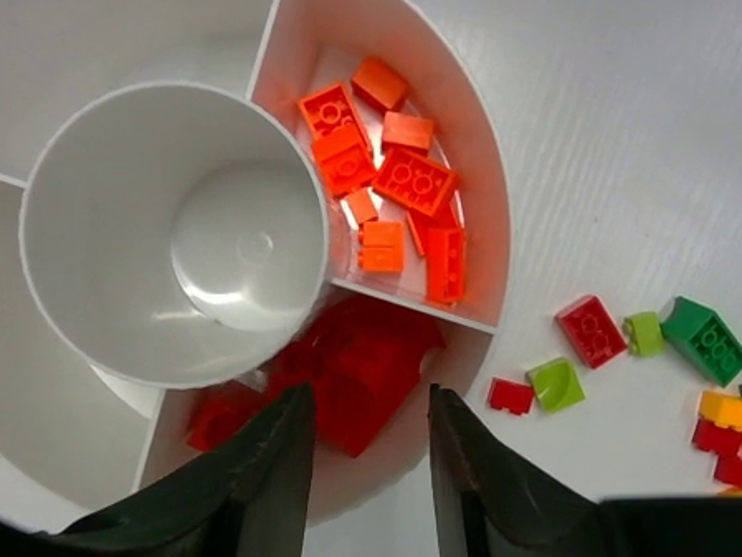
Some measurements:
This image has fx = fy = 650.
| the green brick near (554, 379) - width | 1.7 cm |
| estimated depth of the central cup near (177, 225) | 21.4 cm |
